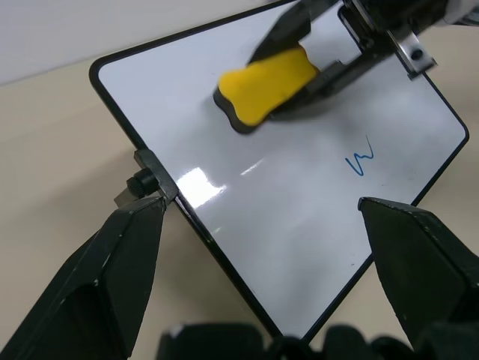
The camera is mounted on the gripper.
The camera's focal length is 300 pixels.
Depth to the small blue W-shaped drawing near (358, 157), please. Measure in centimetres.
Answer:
22.3 cm
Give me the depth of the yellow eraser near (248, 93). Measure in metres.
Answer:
0.179 m
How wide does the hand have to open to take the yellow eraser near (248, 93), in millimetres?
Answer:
31 mm
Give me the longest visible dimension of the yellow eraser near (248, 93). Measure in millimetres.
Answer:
67 mm
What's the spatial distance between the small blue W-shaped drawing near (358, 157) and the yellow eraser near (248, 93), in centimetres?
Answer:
10.1 cm
